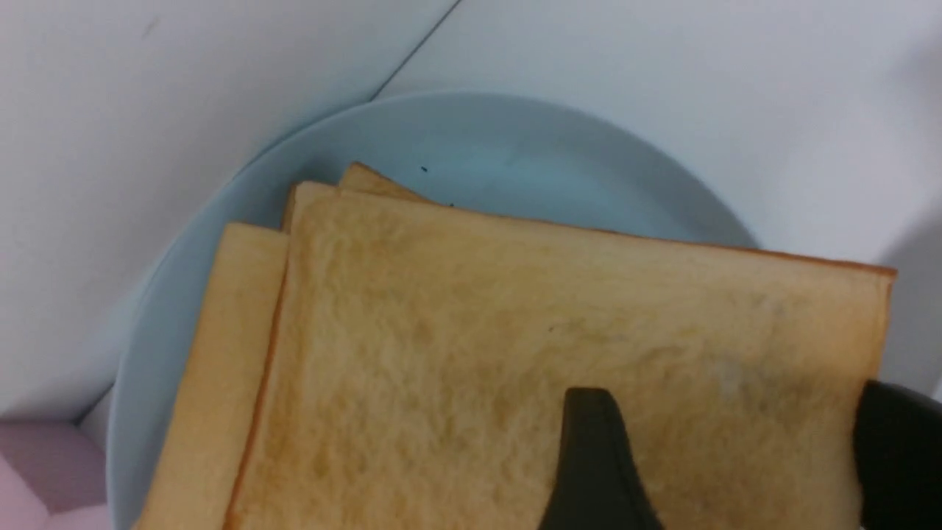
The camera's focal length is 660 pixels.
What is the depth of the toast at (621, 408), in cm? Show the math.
True span ≈ 11.6 cm
Edges: (272, 357), (851, 442)
Span in pixels = √((851 − 272)² + (442 − 357)²) = 585 px
Distance from the camera = focal length × true span ÷ span in pixels = 660 × 11.6 ÷ 585 = 13.1 cm
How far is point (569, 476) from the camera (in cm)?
8.5
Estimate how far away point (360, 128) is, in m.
0.195
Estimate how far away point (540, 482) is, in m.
0.133
